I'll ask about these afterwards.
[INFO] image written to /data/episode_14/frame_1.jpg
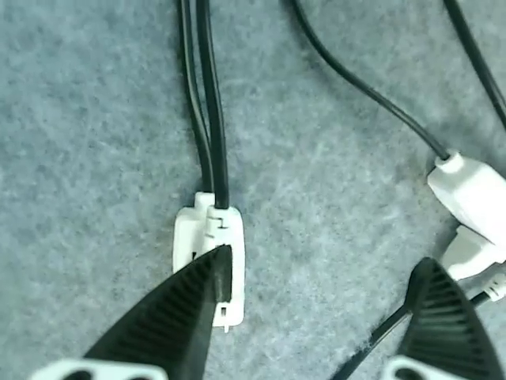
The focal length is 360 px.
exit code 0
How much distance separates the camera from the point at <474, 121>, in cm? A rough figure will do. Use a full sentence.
The point at <474, 121> is at a depth of 17cm.
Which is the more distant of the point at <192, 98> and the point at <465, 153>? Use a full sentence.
Of the point at <192, 98> and the point at <465, 153>, the one with the larger depth is the point at <465, 153>.
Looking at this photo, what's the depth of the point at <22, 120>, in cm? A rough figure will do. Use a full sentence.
The point at <22, 120> appears at a camera distance of 14cm.
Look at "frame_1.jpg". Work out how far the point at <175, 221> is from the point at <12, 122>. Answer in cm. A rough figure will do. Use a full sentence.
The actual distance between the point at <175, 221> and the point at <12, 122> is close to 7cm.
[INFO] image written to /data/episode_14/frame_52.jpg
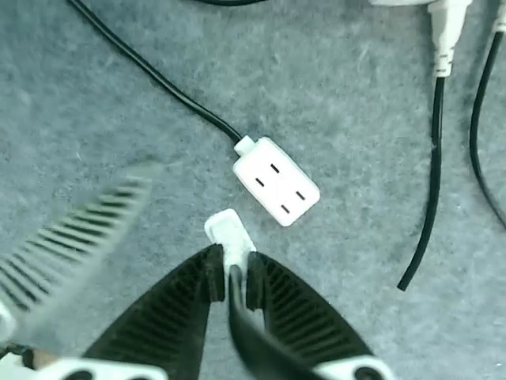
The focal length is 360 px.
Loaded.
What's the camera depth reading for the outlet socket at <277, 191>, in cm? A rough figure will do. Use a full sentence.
The estimated depth of the outlet socket at <277, 191> from the camera is 20cm.
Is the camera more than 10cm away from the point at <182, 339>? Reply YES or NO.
NO
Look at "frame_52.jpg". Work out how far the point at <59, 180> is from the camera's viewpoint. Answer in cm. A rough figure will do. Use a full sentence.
From the look of it, the point at <59, 180> is 23cm from the camera.
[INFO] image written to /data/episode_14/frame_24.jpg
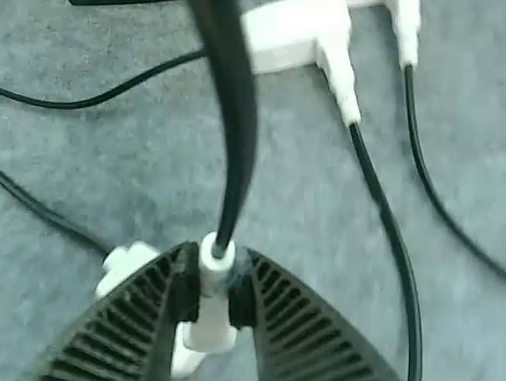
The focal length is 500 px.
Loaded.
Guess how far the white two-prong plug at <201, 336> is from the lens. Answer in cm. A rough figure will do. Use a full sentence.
The photo places the white two-prong plug at <201, 336> at a depth of 13cm.
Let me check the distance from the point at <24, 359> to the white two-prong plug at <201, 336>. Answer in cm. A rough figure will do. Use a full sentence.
In the real scene, the point at <24, 359> and the white two-prong plug at <201, 336> are separated by 11cm, point to point.
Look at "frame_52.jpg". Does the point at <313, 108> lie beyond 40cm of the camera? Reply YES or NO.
NO
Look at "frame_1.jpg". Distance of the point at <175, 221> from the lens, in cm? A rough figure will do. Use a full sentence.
The z-distance from the camera to the point at <175, 221> is 15cm.
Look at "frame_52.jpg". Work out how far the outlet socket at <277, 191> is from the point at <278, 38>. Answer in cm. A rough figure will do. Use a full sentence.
The real-world distance between the outlet socket at <277, 191> and the point at <278, 38> is approximately 9cm.
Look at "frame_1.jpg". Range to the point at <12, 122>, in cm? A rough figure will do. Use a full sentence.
From the look of it, the point at <12, 122> is 14cm from the camera.
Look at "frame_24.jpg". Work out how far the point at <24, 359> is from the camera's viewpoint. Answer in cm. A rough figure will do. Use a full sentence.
The camera is separated from the point at <24, 359> by 21cm.
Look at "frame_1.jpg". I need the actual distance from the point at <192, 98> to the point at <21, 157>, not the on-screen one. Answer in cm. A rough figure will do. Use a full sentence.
From the point at <192, 98> to the point at <21, 157> it is 7cm.
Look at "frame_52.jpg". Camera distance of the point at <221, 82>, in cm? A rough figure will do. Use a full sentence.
The range from the camera to the point at <221, 82> is 21cm.
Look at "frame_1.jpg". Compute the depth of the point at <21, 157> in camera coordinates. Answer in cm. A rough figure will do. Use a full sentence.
From where the picture was taken, the point at <21, 157> is about 14cm away.
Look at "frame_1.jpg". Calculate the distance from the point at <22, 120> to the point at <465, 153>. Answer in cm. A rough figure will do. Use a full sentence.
Taking depth into account, the point at <22, 120> and the point at <465, 153> are 19cm apart.
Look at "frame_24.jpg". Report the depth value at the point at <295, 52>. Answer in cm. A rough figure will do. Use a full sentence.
The distance between the lens and the point at <295, 52> is 22cm.
